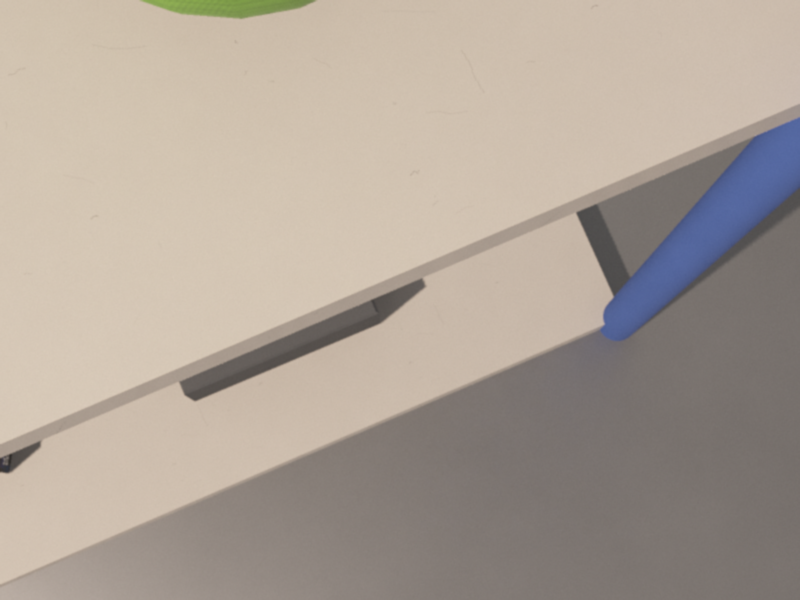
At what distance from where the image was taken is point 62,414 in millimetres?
270

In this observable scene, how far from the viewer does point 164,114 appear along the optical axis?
0.276 meters

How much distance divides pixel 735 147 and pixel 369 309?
0.483ft

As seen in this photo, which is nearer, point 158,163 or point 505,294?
point 158,163

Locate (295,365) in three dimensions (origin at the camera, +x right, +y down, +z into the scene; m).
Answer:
(-0.035, 0.022, 0.584)

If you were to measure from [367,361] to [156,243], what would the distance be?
31.3 cm

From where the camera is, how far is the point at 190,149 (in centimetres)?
27.5

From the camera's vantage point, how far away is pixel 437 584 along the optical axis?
1.933 feet

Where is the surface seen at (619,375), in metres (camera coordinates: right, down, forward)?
(0.075, 0.026, 0.598)

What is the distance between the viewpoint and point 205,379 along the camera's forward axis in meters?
0.554

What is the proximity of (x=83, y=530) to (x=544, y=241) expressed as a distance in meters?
0.180

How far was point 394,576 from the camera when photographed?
1.935 feet

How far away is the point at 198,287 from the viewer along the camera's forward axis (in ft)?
0.893

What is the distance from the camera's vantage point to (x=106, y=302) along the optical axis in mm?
272

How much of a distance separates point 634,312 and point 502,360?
6.8 centimetres

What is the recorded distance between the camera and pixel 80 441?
581 mm

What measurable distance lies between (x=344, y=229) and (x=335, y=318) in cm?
28.3

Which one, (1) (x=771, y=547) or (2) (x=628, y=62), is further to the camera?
(1) (x=771, y=547)

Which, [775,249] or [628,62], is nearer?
[628,62]

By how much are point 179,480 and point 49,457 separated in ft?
0.144

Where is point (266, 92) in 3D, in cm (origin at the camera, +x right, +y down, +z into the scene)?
(-2.1, -3.3, 27.6)
